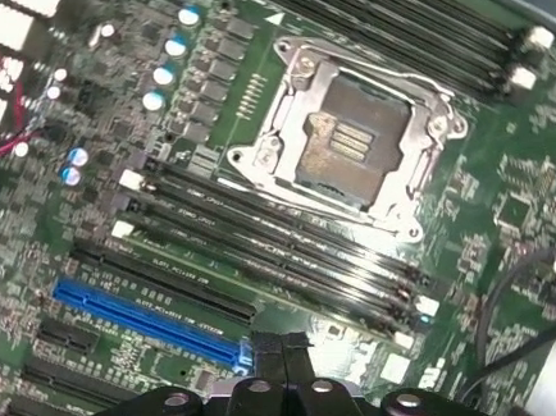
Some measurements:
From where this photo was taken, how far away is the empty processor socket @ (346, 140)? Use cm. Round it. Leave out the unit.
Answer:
24
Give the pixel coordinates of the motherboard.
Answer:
(492, 186)
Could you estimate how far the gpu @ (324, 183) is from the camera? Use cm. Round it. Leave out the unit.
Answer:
not found
